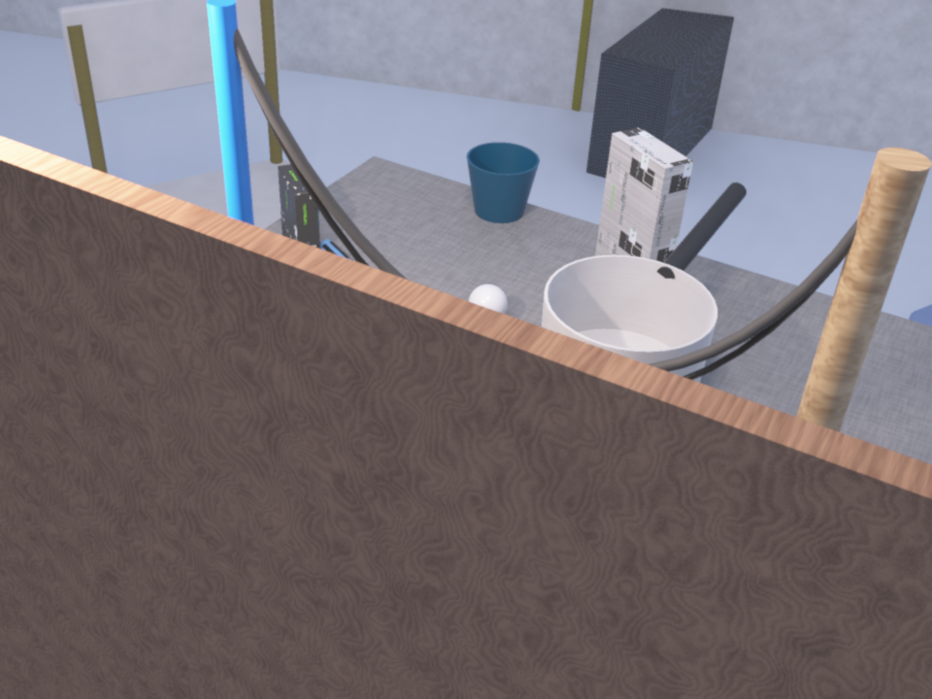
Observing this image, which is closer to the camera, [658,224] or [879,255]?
[879,255]

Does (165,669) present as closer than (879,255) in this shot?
No

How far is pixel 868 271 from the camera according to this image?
604 millimetres

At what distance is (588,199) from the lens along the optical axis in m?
3.22

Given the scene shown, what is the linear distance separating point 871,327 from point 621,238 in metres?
0.60

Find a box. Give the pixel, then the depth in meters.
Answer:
(297,209), 1.184 meters

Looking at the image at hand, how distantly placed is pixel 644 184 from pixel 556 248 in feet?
0.57

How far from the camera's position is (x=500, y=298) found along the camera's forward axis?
3.698 feet

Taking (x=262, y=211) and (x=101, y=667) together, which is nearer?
(x=101, y=667)

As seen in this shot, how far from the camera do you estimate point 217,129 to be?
3.49 meters

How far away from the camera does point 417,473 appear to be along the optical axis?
53.0 cm

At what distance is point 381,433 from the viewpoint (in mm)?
528

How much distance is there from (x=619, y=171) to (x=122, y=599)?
2.313 feet

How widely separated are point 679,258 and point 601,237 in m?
0.17

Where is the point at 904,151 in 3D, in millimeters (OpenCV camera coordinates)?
(244, -110, 583)

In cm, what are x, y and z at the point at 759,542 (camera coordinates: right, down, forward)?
(12.4, 8.1, 44.1)

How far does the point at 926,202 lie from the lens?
331.2cm

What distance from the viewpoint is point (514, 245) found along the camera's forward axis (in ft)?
4.23
